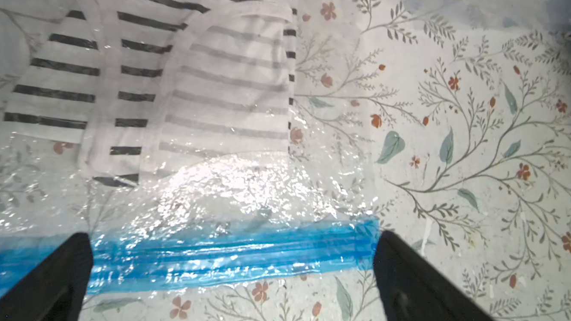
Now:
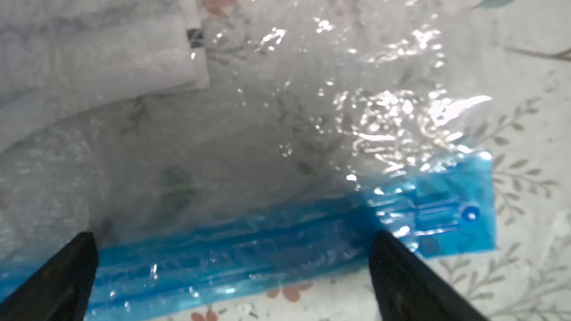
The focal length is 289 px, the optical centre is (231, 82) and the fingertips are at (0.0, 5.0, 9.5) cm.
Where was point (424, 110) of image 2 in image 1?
[357, 196]
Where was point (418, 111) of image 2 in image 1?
[355, 196]
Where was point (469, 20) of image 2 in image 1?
[373, 166]
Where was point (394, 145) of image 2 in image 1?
[347, 208]
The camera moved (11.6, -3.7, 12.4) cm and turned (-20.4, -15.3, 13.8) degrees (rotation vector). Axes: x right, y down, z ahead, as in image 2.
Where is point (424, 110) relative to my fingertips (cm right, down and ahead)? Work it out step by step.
In image 1: (357, 196)
Lens distortion: small, but non-square pixels can throw off triangulation
Estimated depth: about 9.0 cm
Right of the camera = (x - centre x) * depth / focal length = (424 - 231) * 9.0 / 289 = 6.0 cm
Down from the camera = (y - centre y) * depth / focal length = (110 - 82) * 9.0 / 289 = 0.9 cm
Offset = (right, down, depth) - fingertips = (6.0, 0.9, 9.0) - (0.0, 5.0, 9.5) = (6.0, -4.1, -0.5) cm
Between the fingers? no
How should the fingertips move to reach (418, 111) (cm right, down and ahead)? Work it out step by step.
In image 1: (355, 196)
Lens distortion: small, but non-square pixels can throw off triangulation
Estimated depth: about 9.0 cm
Right of the camera = (x - centre x) * depth / focal length = (418 - 231) * 9.0 / 289 = 5.8 cm
Down from the camera = (y - centre y) * depth / focal length = (111 - 82) * 9.0 / 289 = 0.9 cm
Offset = (right, down, depth) - fingertips = (5.8, 0.9, 9.0) - (0.0, 5.0, 9.5) = (5.8, -4.1, -0.5) cm
Between the fingers? no
